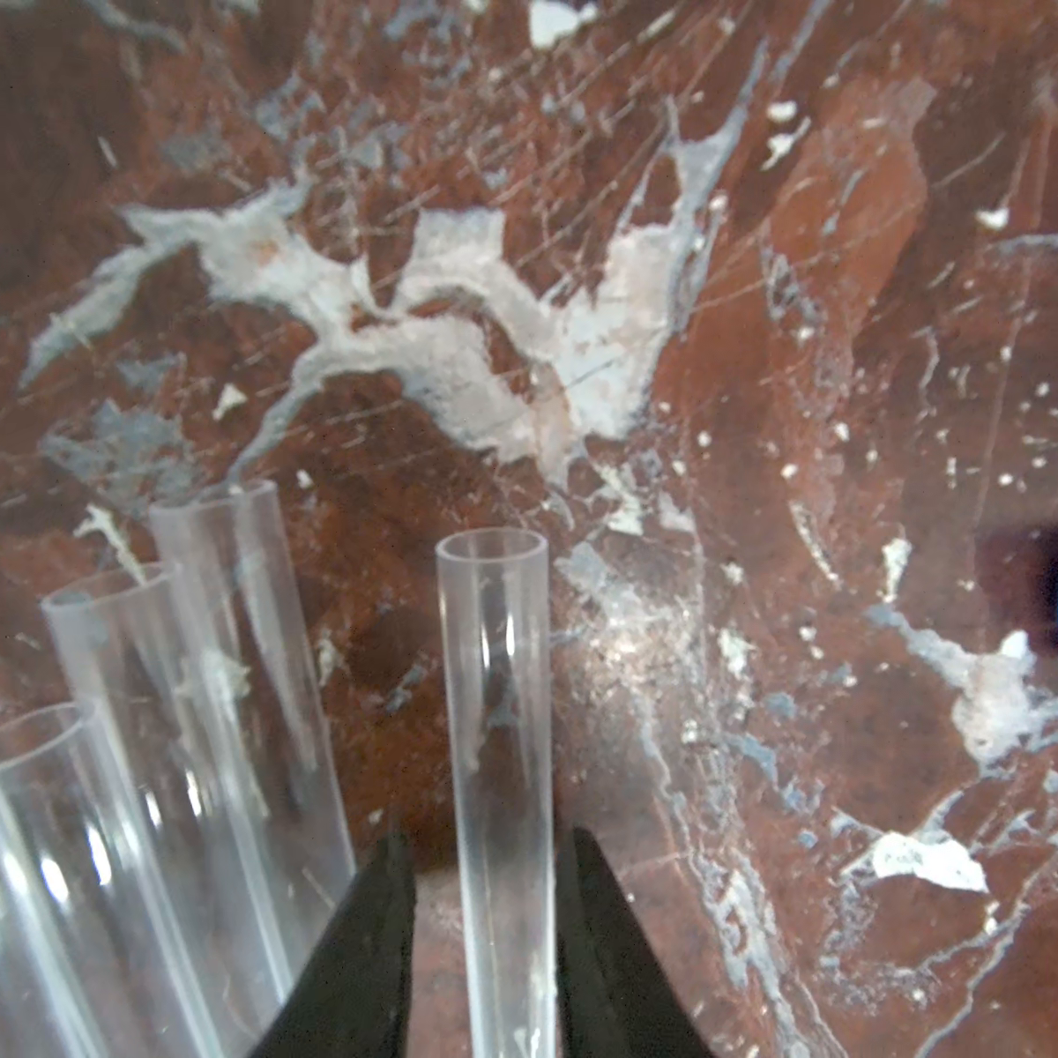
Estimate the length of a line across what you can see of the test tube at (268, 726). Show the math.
Actual size ≈ 1.6 cm
Edges: (220, 740), (321, 711)
Size in the image = √((321 - 220)² + (740 - 711)²) = 105 px
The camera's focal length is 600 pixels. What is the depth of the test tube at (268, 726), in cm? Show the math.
Distance = focal length × actual size / size in the image = 600 × 1.6 / 105 = 9.1 cm
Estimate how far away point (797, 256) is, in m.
0.083
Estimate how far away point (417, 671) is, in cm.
9.2
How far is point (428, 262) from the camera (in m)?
0.078
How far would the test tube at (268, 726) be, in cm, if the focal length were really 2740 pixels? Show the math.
Distance = focal length × actual size / size in the image = 2740 × 1.6 / 105 = 41.8 cm
